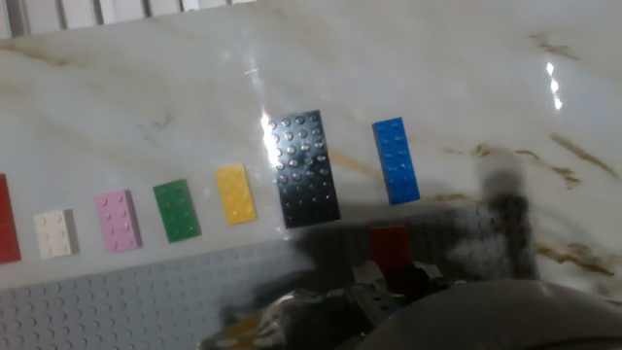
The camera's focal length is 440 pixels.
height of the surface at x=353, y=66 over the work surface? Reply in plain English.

Measured up from the work surface, the surface at x=353, y=66 is at 0.0 centimeters.

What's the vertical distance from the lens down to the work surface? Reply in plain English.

The camera is 25.1 centimeters above the work surface.

